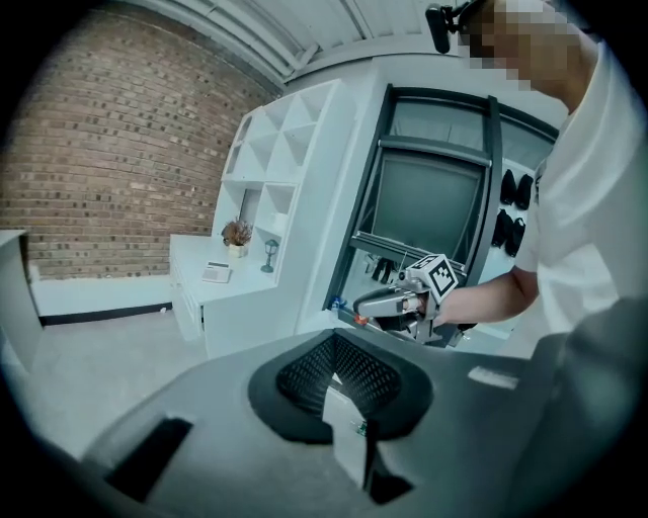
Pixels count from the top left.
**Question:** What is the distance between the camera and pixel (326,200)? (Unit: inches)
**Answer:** Roughly 33.9in

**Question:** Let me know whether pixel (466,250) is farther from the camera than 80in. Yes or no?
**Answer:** No

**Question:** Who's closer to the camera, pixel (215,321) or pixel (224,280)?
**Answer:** Pixel (215,321)

